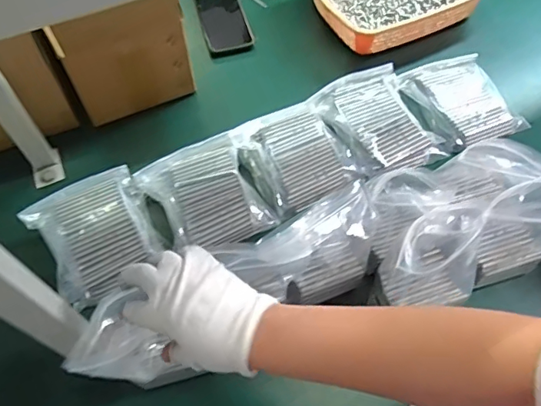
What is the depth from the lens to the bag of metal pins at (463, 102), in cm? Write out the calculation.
Edge pixels: (396, 76), (529, 126)
Real span across the line of sight ≈ 21.5 cm
Span in pixels = √((529 − 396)² + (126 − 76)²) = 142 px
Focal length ≈ 500 px
Distance from the camera = focal length × real span ÷ span in pixels = 500 × 21.5 ÷ 142 = 75.7 cm
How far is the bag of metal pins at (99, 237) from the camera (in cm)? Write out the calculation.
Edge pixels: (57, 290), (160, 234)
Real span across the line of sight ≈ 14.9 cm
Span in pixels = √((160 − 57)² + (290 − 234)²) = 117 px
Distance from the camera = focal length × real span ÷ span in pixels = 500 × 14.9 ÷ 117 = 63.7 cm
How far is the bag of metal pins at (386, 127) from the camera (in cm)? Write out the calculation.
Edge pixels: (351, 73), (413, 167)
Real span across the line of sight ≈ 16.2 cm
Span in pixels = √((413 − 351)² + (167 − 73)²) = 113 px
Distance from the camera = focal length × real span ÷ span in pixels = 500 × 16.2 ÷ 113 = 71.7 cm
